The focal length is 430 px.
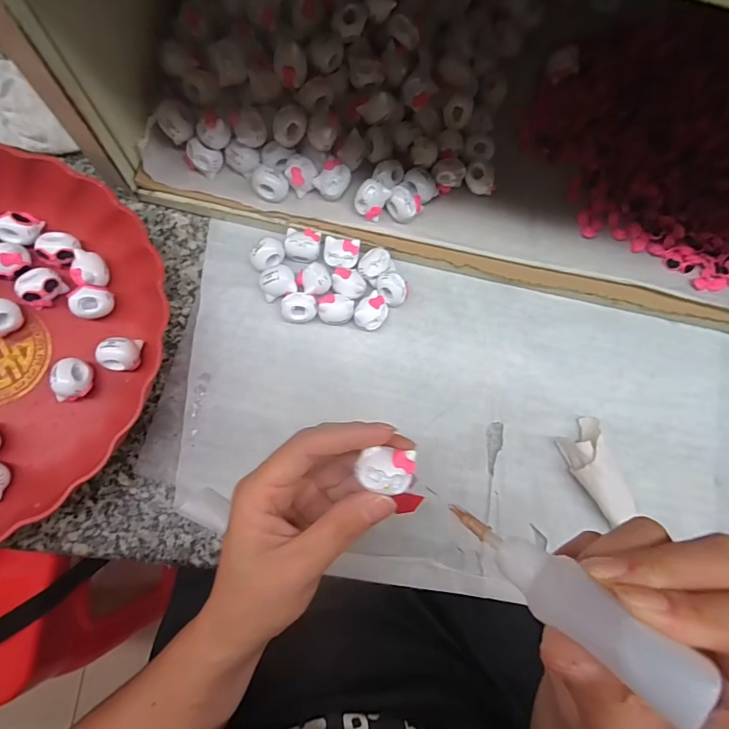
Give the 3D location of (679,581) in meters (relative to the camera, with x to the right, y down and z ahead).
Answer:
(0.100, 0.069, 0.137)

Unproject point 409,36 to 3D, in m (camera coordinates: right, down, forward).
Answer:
(0.033, -0.237, 0.313)

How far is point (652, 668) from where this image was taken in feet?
0.394

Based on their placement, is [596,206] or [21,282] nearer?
[21,282]

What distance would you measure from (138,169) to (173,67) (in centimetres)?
7.3

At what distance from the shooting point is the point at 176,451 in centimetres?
29.2

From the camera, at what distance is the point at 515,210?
1.127 ft

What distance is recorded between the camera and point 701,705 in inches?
4.44

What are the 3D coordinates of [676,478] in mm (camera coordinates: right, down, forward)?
(240, 88, 333)

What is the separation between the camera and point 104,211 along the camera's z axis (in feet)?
0.940

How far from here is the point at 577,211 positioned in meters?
0.347

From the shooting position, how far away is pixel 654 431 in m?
0.337

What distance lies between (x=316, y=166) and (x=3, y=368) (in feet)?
0.840

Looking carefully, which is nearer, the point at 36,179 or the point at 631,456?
the point at 36,179

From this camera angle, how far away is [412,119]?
1.107 ft

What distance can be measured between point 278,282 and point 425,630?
10.77 inches

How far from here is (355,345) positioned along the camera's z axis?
31.8 centimetres

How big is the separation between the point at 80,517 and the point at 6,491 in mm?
46

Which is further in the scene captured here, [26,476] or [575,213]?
[575,213]

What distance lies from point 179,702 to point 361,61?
0.402 metres

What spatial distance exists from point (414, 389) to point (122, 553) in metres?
0.222
